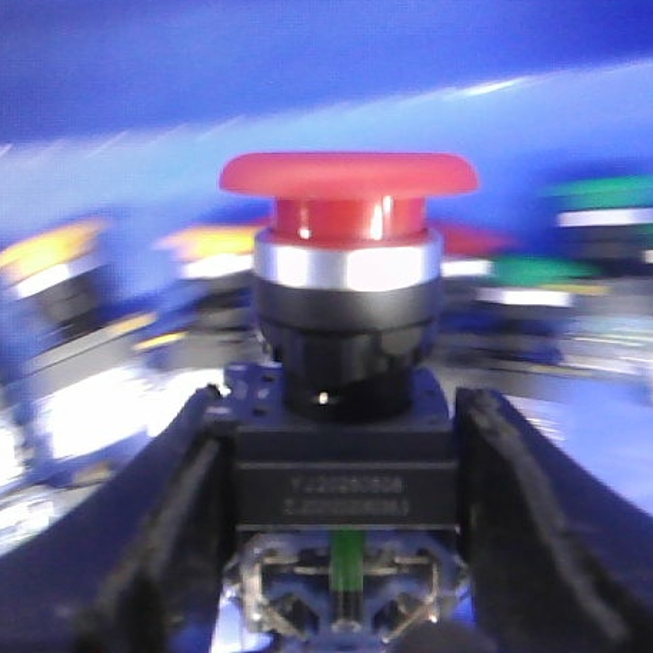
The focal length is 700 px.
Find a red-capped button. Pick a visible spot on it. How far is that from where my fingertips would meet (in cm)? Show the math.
Where the fingertips would meet: at (338, 482), depth ≈ 11.6 cm
Red-capped button: at (337, 199), depth ≈ 9.3 cm
Ahead = object depth - fingertip depth = 9.3 - 11.6 = -2.3 cm
Right of the fingertips ≈ 0.0 cm
Down from the fingertips ≈ -4.4 cm
Distance = √(ahead² + right² + down²) = √((-2.3)² + 0.0² + (-4.4)²) = 5.0 cm
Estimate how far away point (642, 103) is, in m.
0.285
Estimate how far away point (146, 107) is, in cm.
26.0
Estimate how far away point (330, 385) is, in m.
0.101
